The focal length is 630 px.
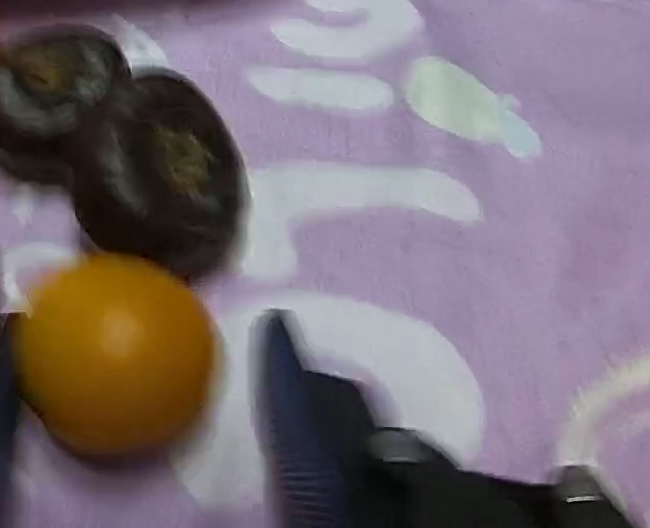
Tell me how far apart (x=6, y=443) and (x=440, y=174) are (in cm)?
11.9

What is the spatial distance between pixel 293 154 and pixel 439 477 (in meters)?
0.099

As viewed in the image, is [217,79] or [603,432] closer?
[603,432]

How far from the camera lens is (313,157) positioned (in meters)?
0.158

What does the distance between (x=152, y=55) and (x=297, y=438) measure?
0.398 ft

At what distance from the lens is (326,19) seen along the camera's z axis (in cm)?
18.8

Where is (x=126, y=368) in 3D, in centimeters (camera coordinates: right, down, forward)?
(-3.0, 1.7, 9.3)

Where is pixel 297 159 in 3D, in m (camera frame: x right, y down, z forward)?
(-0.007, -0.026, 0.156)

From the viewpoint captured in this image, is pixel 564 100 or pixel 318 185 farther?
pixel 564 100

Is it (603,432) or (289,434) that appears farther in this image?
(603,432)

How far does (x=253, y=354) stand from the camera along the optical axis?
5.02 inches

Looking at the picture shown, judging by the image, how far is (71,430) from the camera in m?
0.094

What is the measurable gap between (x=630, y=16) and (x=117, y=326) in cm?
23.2

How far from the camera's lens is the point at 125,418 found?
0.306 ft

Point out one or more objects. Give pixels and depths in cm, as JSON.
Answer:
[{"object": "small orange fruit", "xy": [117, 353], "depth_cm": 9.3}]

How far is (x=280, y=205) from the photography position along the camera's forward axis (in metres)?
0.149

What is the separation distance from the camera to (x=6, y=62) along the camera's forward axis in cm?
13.1

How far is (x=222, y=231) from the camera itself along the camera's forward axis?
122mm
